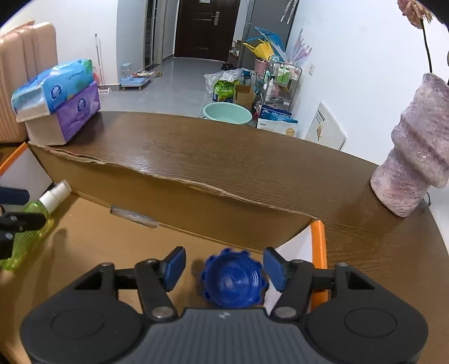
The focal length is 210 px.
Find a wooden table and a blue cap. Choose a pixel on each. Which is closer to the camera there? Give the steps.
Wooden table: at (252, 157), depth ≈ 30.0 cm
Blue cap: at (233, 281), depth ≈ 16.0 cm
Compare the depths: 16.0 < 30.0
Closer to the camera: blue cap
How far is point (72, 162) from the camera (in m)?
0.166
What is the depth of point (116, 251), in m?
0.175
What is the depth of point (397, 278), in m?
0.196
